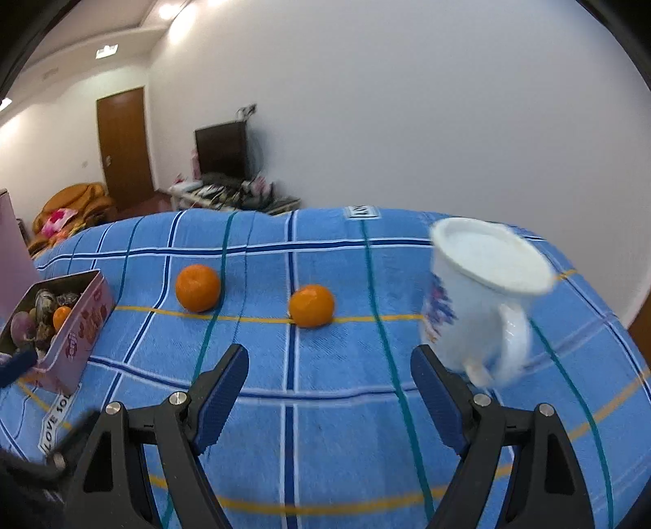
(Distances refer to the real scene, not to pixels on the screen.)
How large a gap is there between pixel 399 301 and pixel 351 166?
1.126 meters

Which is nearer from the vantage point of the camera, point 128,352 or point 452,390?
point 452,390

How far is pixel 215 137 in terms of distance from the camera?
5.060 feet

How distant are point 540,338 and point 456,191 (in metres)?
0.936

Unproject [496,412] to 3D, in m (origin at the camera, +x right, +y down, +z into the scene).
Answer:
(0.057, 0.045, 0.062)

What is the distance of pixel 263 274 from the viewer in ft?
0.820

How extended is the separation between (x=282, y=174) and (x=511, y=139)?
4.357 ft

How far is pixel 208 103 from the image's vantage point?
1.630m

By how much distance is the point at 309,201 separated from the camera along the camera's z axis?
4.847ft

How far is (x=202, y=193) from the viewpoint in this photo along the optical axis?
67.02 inches

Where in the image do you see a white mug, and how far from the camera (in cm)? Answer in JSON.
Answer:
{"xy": [480, 301], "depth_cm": 13.1}

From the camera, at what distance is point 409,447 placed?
0.410 ft

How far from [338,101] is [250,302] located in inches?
48.48

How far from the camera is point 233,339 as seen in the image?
0.660 feet

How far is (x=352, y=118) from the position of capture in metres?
1.046

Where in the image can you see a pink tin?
(88, 326)

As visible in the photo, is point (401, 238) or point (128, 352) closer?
point (128, 352)

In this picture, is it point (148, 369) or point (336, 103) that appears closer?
point (148, 369)

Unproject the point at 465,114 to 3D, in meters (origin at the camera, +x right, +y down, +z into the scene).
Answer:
(0.550, -0.665, 0.728)
